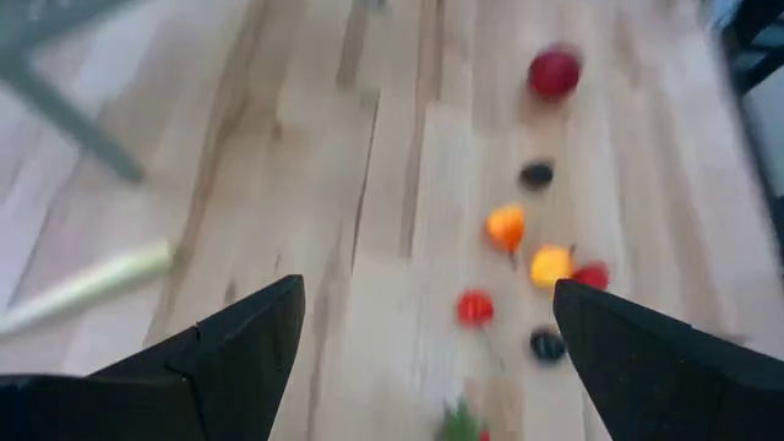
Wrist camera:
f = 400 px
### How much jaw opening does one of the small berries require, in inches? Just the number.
1.1

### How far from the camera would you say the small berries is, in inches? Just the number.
11.8

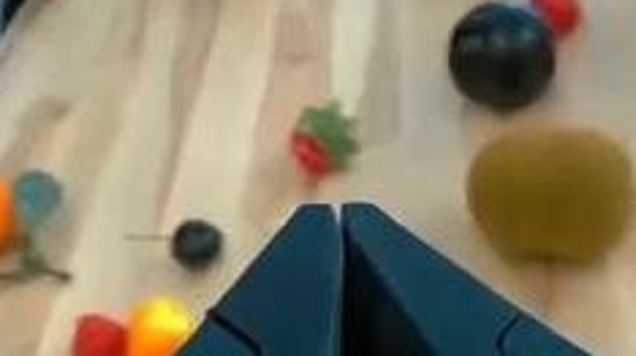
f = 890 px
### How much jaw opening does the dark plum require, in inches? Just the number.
2.2

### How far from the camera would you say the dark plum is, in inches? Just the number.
18.4

